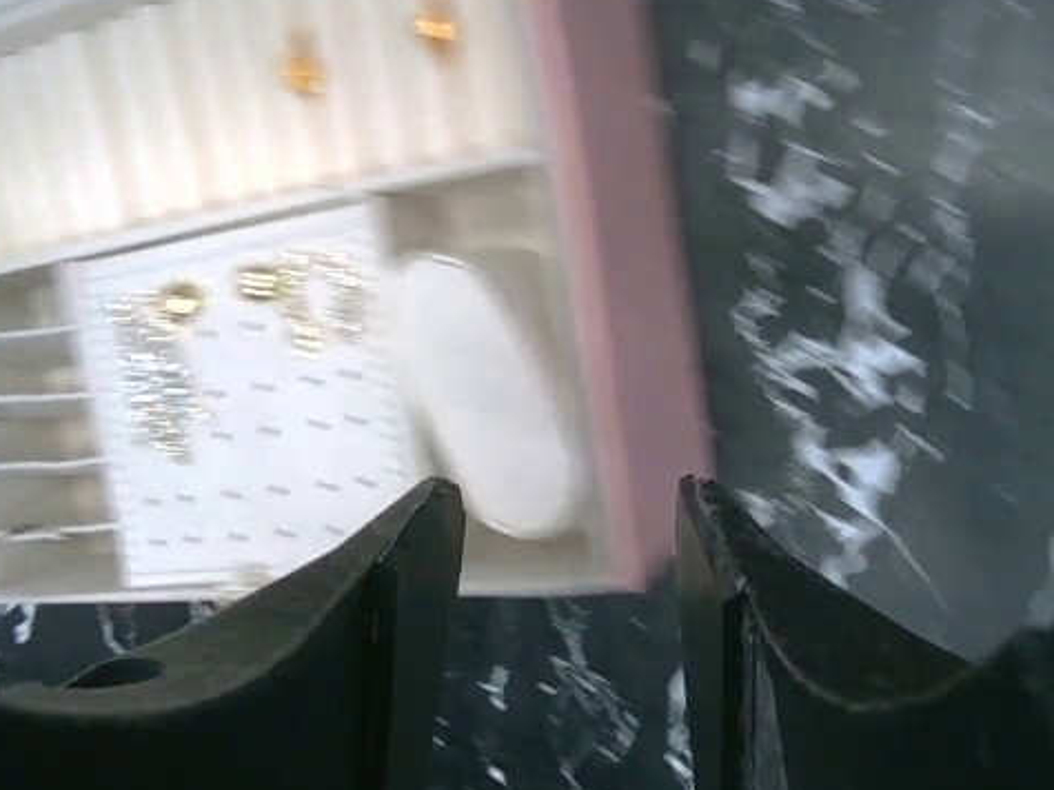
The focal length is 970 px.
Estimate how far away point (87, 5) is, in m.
0.257
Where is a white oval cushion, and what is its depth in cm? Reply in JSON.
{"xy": [469, 345], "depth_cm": 22.5}
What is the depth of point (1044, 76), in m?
0.249
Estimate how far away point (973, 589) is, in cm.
27.7
